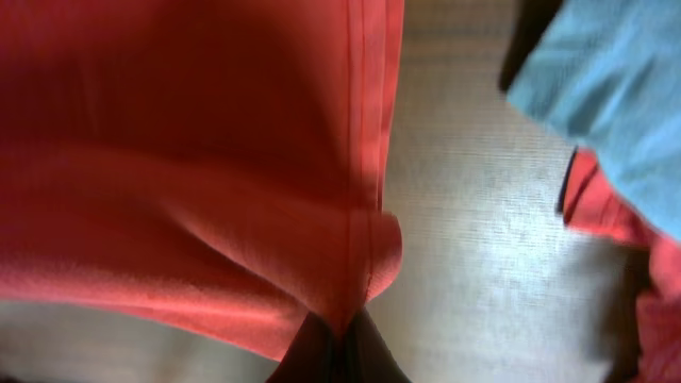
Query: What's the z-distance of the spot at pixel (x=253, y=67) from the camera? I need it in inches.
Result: roughly 6.1 in
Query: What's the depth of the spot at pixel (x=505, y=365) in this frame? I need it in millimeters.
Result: roughly 228 mm
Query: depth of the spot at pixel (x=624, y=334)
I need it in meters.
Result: roughly 0.199 m
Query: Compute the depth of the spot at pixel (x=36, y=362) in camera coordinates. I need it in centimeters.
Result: roughly 33.2 cm
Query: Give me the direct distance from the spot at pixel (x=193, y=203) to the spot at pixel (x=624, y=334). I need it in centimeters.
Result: roughly 25.4 cm
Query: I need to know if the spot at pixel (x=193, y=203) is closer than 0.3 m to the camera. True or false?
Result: true
